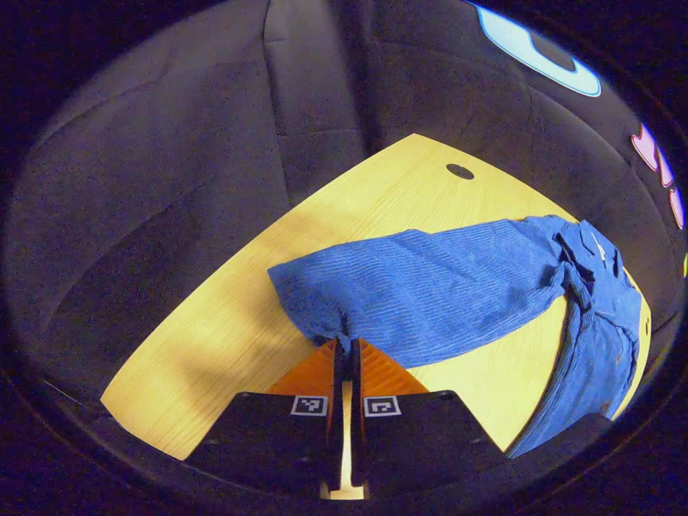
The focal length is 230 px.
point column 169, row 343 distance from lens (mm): 142
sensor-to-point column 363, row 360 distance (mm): 111
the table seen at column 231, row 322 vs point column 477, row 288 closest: table seen at column 231, row 322
